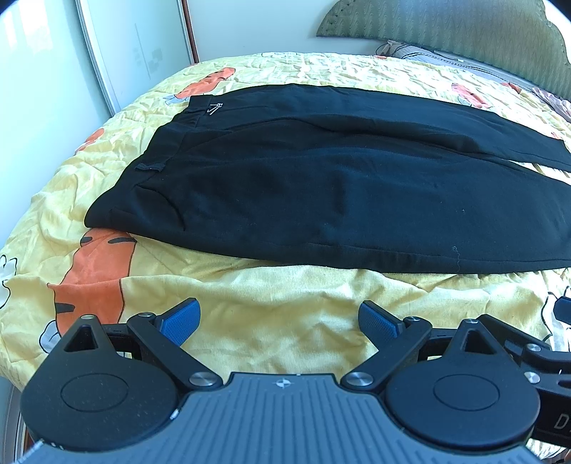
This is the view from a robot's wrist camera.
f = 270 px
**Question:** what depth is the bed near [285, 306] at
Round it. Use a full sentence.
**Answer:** The bed near [285, 306] appears at a camera distance of 0.16 m.

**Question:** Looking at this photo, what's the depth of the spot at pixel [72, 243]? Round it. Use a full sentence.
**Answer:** Seen from the camera, the spot at pixel [72, 243] lies at a depth of 0.21 m.

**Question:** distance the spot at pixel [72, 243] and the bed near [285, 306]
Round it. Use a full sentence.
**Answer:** The distance of the spot at pixel [72, 243] from the bed near [285, 306] is about 0.22 m.

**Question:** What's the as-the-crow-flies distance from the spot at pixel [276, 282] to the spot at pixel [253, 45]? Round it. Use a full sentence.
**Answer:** Taking depth into account, the spot at pixel [276, 282] and the spot at pixel [253, 45] are 1.63 m apart.

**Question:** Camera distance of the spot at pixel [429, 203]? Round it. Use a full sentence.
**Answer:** Along the camera's viewing axis, the spot at pixel [429, 203] is 0.21 m out.

